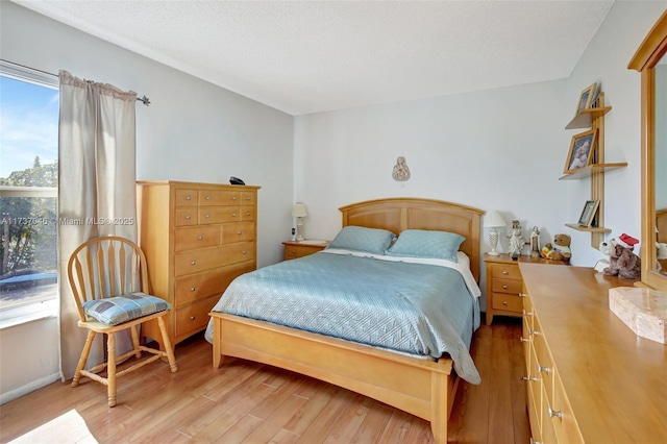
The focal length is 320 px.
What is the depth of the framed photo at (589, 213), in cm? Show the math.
Edges: (594, 199), (583, 226)
Real span ≈ 19.9 cm
Apparent span = √((594 - 583)² + (226 - 199)²) = 29 px
Distance from the camera = focal length × real span / apparent span = 320 × 19.9 / 29 = 219.6 cm
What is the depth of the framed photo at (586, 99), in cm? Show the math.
Edges: (597, 82), (574, 116)
Real span ≈ 28.8 cm
Apparent span = √((597 - 574)² + (116 - 82)²) = 41 px
Distance from the camera = focal length × real span / apparent span = 320 × 28.8 / 41 = 224.8 cm
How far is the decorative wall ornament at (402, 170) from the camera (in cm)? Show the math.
Edges: (401, 156), (401, 181)
Real span ≈ 30.8 cm
Apparent span = 181 - 156 = 25 px
Distance from the camera = focal length × real span / apparent span = 320 × 30.8 / 25 = 394.2 cm
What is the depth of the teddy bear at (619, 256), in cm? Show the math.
Edges: (623, 233), (623, 278)
Real span ≈ 20.4 cm
Apparent span = 278 - 233 = 45 px
Distance from the camera = focal length × real span / apparent span = 320 × 20.4 / 45 = 145.1 cm
